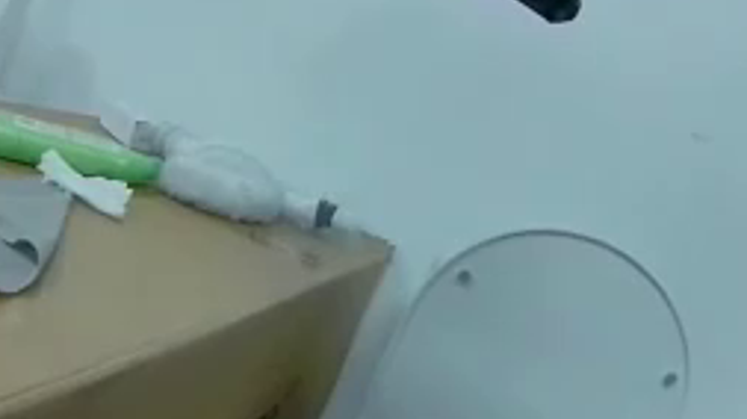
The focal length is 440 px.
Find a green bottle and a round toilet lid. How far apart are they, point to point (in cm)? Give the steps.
Green bottle: at (63, 151), depth ≈ 42.3 cm
Round toilet lid: at (538, 343), depth ≈ 48.9 cm
Offset in the image plane ≈ 58.5 cm
Depth offset = 48.9 - 42.3 = 6.6 cm
Straight-line distance = sqrt(offset in the image plane^2 + depth offset^2) = sqrt(58.5^2 + 6.6^2) = 58.9 cm
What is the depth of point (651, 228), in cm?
67.3
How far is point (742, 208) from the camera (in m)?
0.64
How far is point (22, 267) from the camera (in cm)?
25.2
